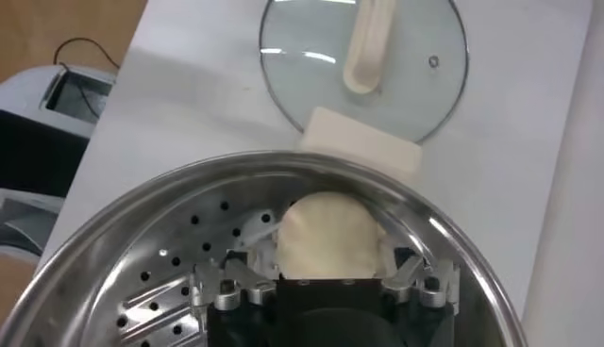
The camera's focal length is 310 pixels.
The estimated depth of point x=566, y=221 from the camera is 15.4 inches.
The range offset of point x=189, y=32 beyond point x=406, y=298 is 10.1 inches.
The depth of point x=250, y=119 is 15.7 inches.
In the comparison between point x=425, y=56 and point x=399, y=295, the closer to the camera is point x=399, y=295.
